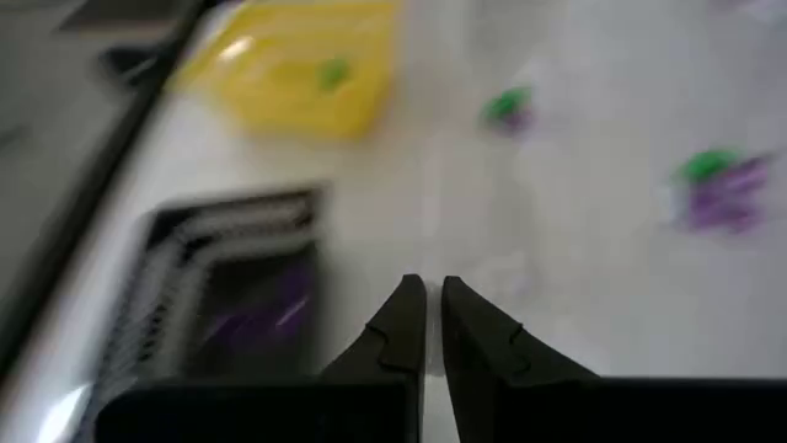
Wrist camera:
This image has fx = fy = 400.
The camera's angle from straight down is 35°.
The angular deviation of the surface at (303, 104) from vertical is 7°.
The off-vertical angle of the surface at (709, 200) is 82°.
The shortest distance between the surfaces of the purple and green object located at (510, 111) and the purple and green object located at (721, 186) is 10.0cm.
